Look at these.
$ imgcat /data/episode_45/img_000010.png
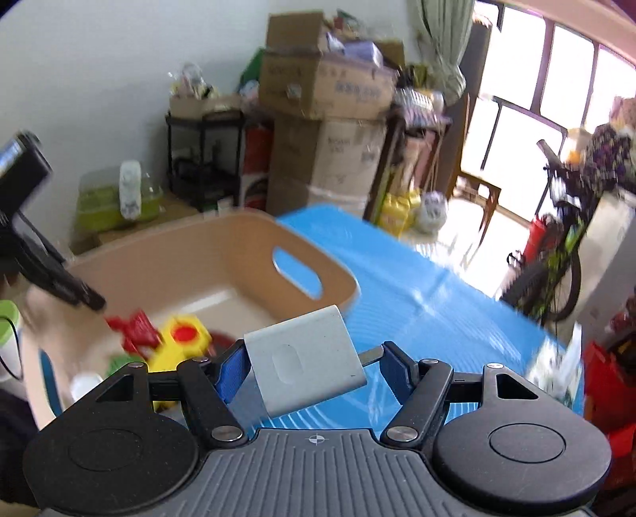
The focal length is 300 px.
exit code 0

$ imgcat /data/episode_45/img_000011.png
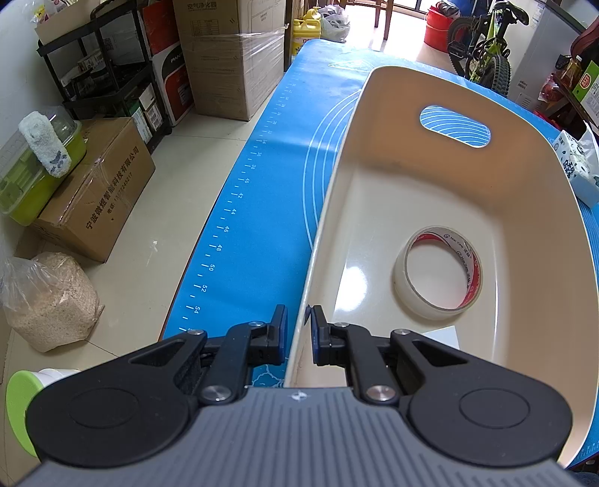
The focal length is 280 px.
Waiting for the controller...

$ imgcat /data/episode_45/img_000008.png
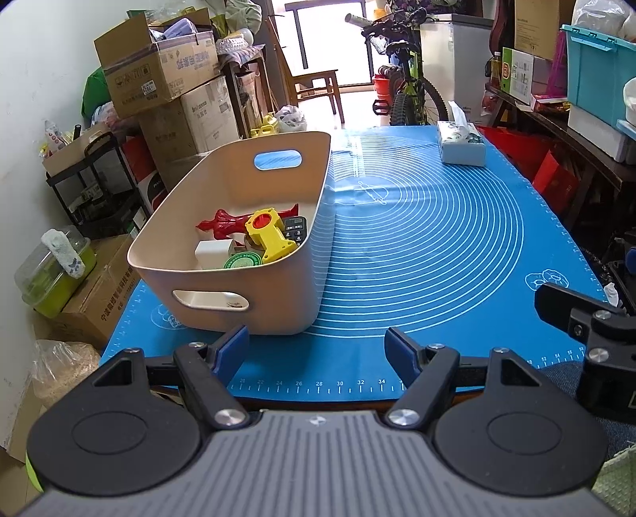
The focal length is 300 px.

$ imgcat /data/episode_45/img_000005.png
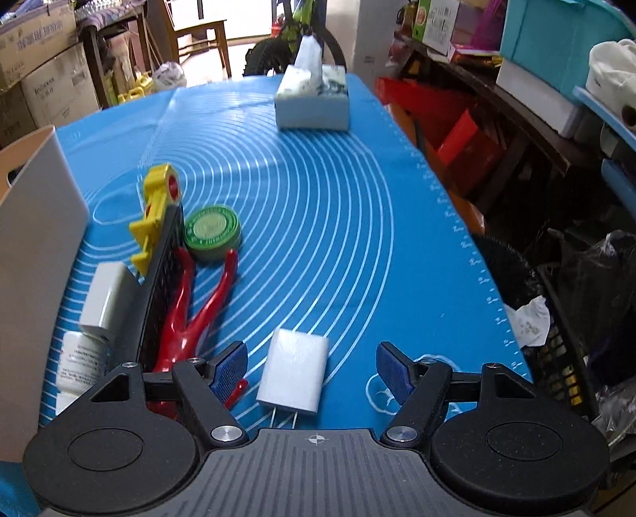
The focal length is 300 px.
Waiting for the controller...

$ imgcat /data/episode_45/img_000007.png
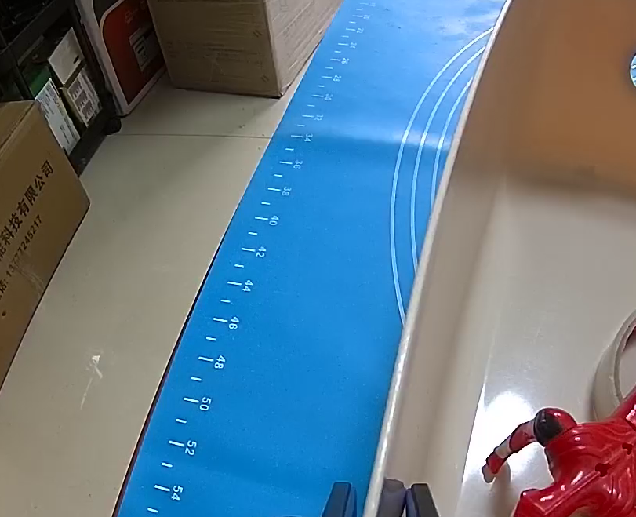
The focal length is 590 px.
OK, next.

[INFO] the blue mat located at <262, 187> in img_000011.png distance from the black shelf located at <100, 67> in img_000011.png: 83 centimeters
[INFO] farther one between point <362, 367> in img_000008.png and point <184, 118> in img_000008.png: point <184, 118> in img_000008.png
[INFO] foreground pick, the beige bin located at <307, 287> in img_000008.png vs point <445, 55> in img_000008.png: the beige bin located at <307, 287> in img_000008.png
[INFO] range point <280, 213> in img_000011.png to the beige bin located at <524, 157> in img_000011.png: 26 centimeters
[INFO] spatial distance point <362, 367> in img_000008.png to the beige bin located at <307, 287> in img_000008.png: 10 centimeters
